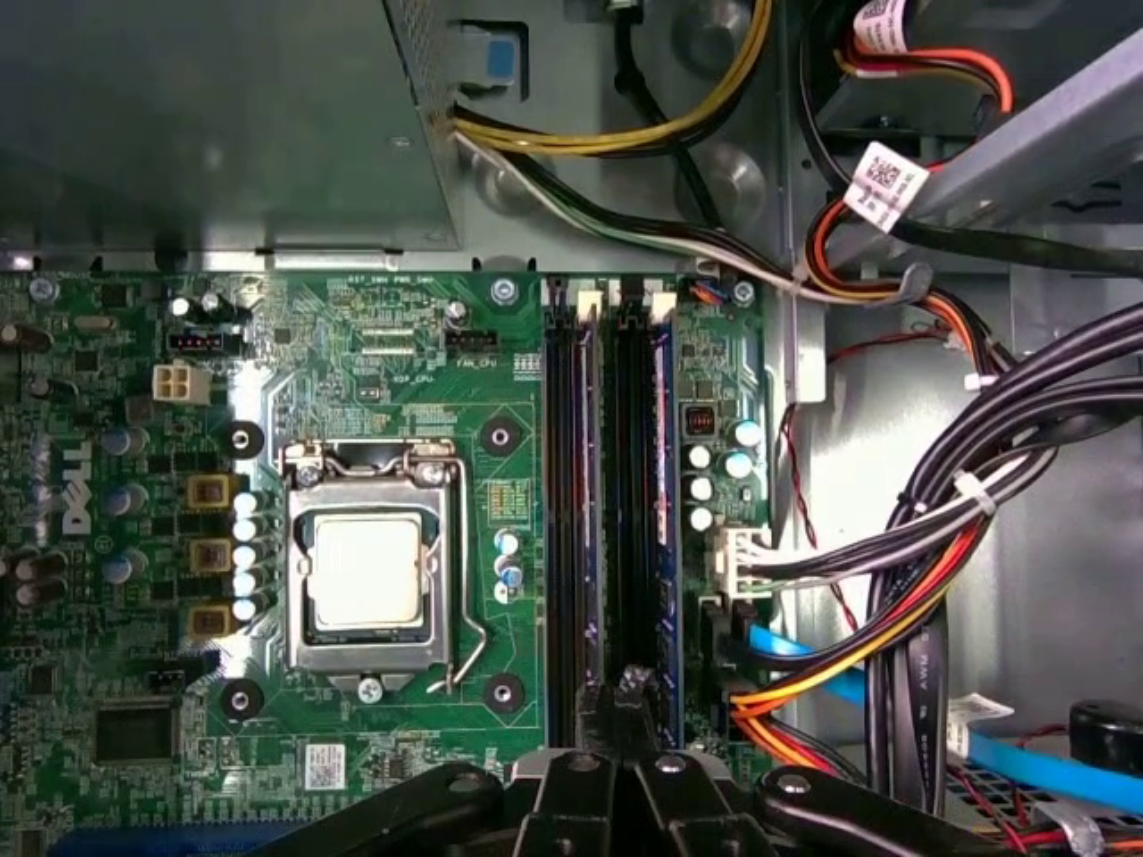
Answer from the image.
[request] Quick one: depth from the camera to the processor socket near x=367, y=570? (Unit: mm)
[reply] approx. 200 millimetres
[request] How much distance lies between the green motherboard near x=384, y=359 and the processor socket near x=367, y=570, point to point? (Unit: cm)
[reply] approx. 6 centimetres
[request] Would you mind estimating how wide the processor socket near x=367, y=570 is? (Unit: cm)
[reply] approx. 3 centimetres
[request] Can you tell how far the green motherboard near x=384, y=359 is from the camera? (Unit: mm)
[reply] approx. 209 millimetres
